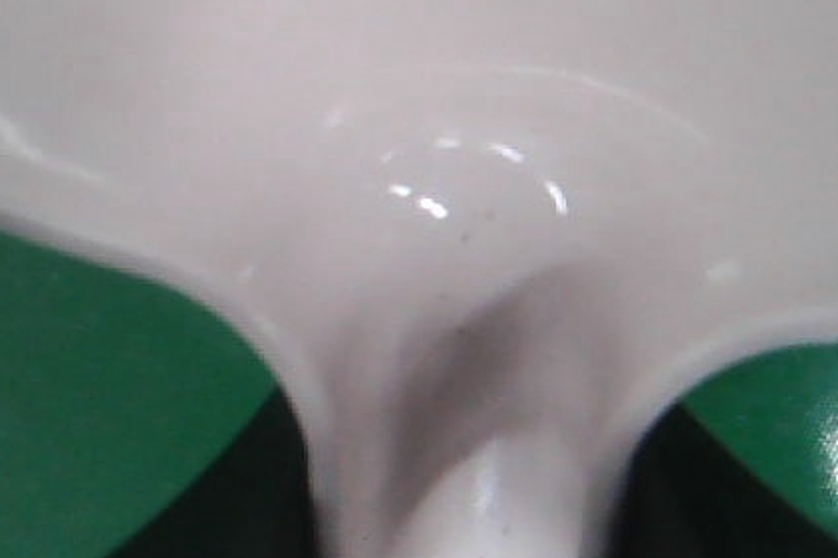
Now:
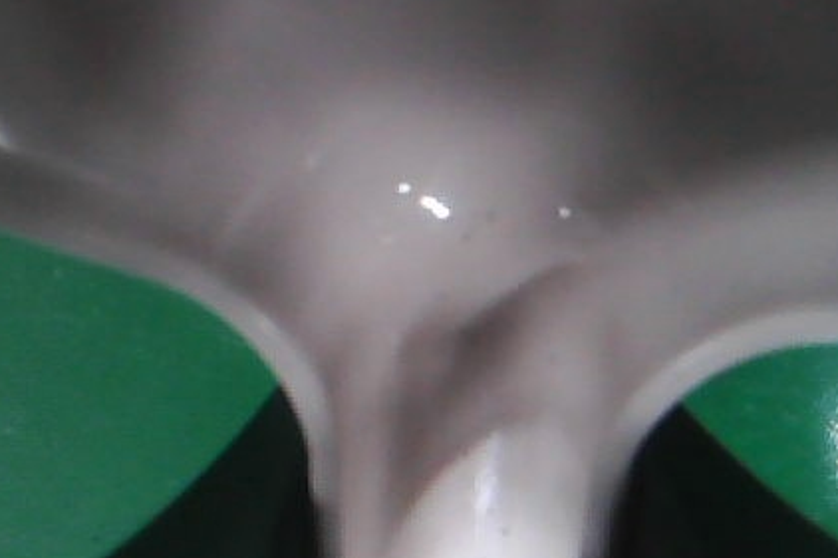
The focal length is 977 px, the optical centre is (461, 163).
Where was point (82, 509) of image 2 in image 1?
[77, 510]
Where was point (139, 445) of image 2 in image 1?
[136, 447]
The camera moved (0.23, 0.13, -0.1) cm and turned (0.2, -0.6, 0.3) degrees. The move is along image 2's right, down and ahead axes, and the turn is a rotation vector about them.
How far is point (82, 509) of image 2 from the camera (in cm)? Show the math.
Match in image 1: (77, 510)
Lens distortion: small
Corrected for the turn = (77, 510) rotated by (-0.2, 0.6, -0.3) degrees = (90, 514)
Shift in x = 90 - 82 = 8 px, too small to triangulate
Depth by eye ≈ 24.6 cm
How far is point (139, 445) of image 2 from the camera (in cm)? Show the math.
Match in image 1: (136, 447)
Lens distortion: small
Corrected for the turn = (136, 447) rotated by (-0.2, 0.6, -0.3) degrees = (148, 451)
Shift in x = 148 - 139 = 9 px, too small to triangulate
Depth by eye ≈ 22.5 cm
